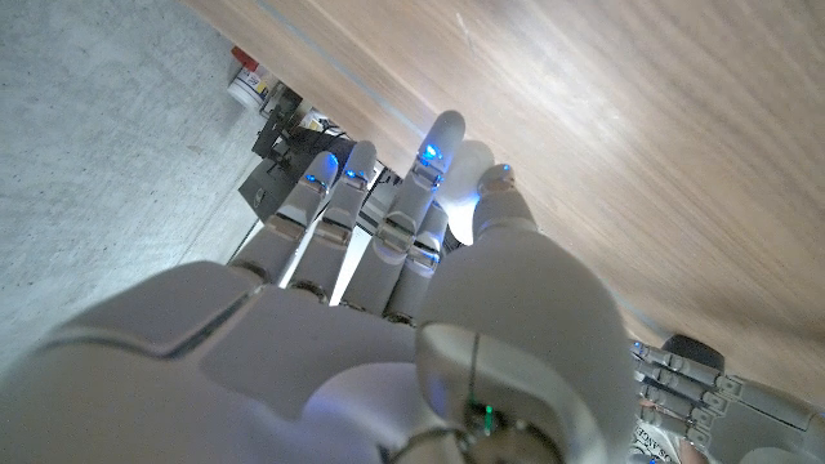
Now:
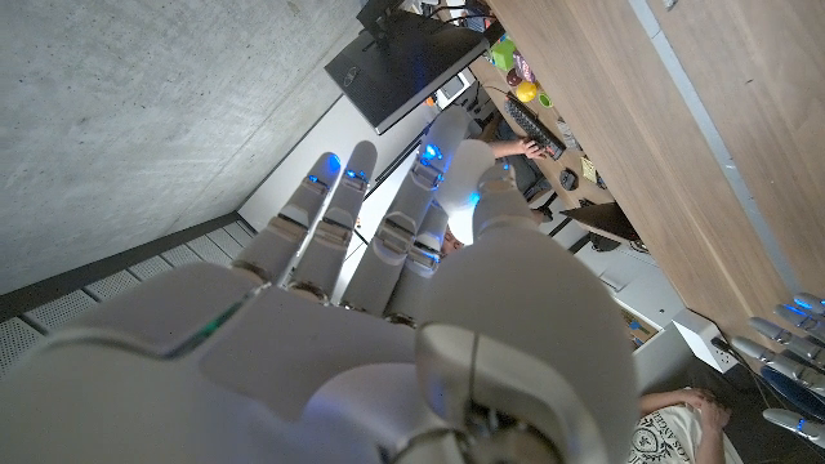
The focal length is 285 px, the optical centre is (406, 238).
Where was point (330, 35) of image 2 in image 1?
[243, 157]
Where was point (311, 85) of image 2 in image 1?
[235, 201]
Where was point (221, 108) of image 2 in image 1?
[132, 253]
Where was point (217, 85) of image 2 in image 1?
[122, 235]
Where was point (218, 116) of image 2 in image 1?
[130, 261]
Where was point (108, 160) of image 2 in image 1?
out of view
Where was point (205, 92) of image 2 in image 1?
[109, 245]
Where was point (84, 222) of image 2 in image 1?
out of view
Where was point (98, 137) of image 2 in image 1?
out of view
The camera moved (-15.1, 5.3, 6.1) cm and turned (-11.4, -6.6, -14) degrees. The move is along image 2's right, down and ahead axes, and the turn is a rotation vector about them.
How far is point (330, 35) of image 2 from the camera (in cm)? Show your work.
Match in image 1: (243, 157)
Lens distortion: small, but non-square pixels can throw off triangulation
Depth by eye ≈ 133.0 cm
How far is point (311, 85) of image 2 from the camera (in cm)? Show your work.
Match in image 1: (235, 201)
Lens distortion: small, but non-square pixels can throw off triangulation
Depth by eye ≈ 159.4 cm
